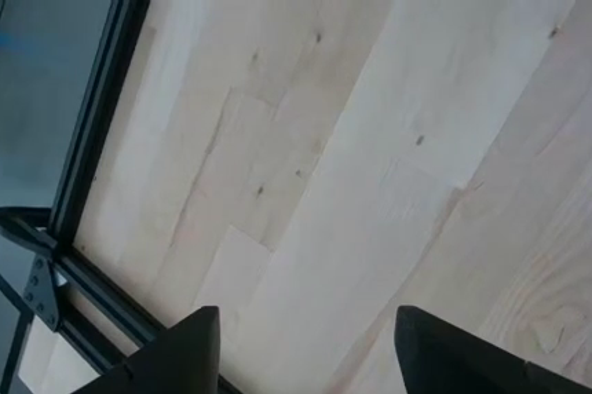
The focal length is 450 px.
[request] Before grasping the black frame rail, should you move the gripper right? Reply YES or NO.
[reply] NO
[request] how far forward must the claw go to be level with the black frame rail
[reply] Something like 13.1 inches.
